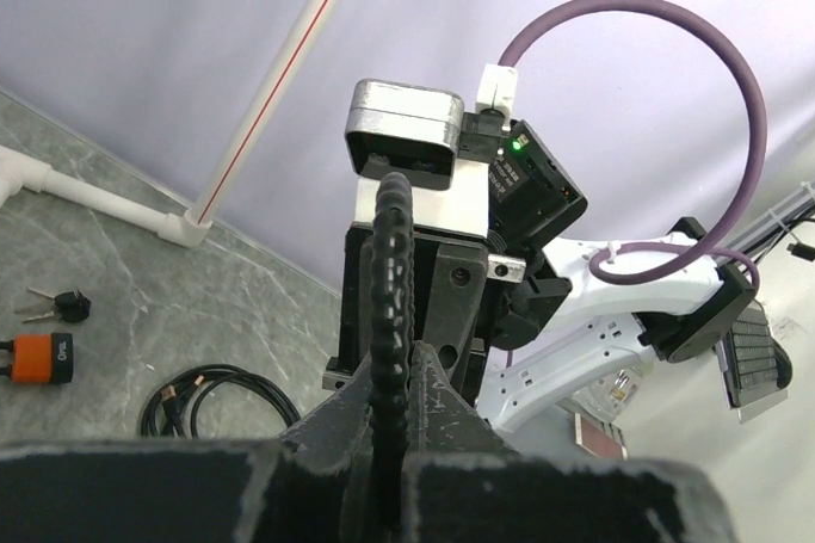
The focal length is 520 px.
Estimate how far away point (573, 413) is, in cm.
102.5
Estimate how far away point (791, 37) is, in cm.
63.7
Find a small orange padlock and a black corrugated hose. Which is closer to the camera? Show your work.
Small orange padlock: pixel (42, 351), depth ≈ 44.8 cm
Black corrugated hose: pixel (394, 202), depth ≈ 8.2 cm
Compare the depths: 8.2 < 44.8
Closer to the camera: black corrugated hose
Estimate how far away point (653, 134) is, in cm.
69.1
